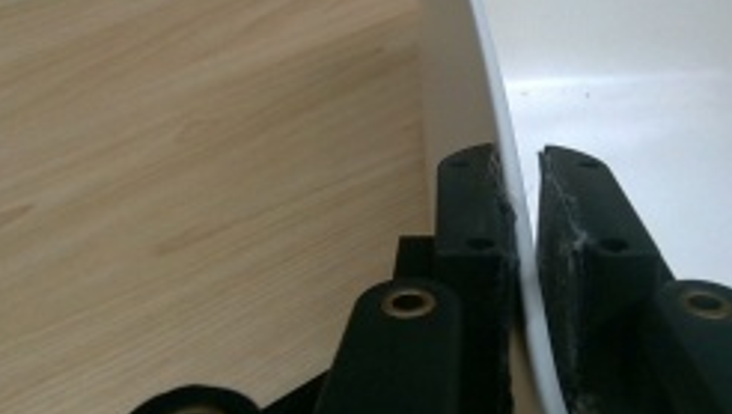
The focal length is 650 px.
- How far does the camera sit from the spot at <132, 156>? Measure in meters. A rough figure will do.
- The depth is 0.31m.
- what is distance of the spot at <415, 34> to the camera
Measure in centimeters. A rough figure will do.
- That's 35cm.
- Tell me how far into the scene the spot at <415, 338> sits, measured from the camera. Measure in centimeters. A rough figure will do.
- Roughly 7cm from the viewpoint.
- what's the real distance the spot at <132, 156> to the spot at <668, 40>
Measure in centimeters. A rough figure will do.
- I get 25cm.
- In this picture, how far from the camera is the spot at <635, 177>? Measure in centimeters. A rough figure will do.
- It's 26cm away.
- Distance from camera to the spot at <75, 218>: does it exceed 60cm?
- no
